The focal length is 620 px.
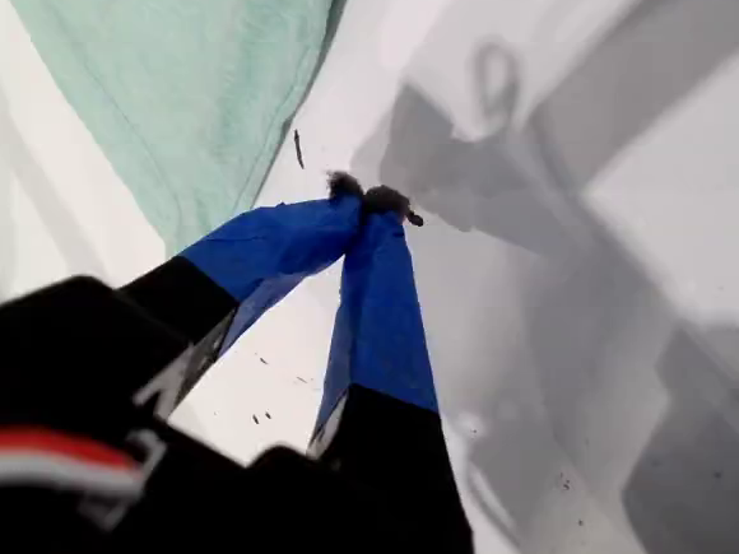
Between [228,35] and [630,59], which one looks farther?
[228,35]

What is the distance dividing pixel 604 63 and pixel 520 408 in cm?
9.3

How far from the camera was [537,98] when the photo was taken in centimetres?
15.0

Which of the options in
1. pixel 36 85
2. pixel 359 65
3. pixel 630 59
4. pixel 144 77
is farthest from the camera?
pixel 36 85

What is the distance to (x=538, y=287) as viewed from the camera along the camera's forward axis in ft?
0.54

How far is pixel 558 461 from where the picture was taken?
0.571ft

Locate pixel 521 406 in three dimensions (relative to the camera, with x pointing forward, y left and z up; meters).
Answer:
(0.178, -0.043, -0.036)

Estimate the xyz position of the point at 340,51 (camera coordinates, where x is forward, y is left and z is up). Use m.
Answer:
(0.186, 0.009, 0.067)

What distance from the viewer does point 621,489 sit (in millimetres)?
164

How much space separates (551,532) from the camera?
18.2cm

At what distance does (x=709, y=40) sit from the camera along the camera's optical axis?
4.89 inches

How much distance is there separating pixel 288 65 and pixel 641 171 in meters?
0.11

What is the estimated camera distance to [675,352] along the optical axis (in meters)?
0.14

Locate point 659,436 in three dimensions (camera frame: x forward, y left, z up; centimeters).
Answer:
(15.3, -6.9, -3.8)

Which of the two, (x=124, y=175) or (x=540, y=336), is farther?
(x=124, y=175)

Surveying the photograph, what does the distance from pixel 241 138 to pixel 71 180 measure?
16.2 cm

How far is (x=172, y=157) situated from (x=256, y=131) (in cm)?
6.0

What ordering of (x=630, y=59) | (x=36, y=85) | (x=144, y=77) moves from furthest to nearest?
(x=36, y=85) → (x=144, y=77) → (x=630, y=59)

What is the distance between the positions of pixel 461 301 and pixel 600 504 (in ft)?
0.21

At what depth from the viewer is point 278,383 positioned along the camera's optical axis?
25.5 centimetres

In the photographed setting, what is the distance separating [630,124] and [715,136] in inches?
0.67

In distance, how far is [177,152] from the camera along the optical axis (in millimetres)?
254
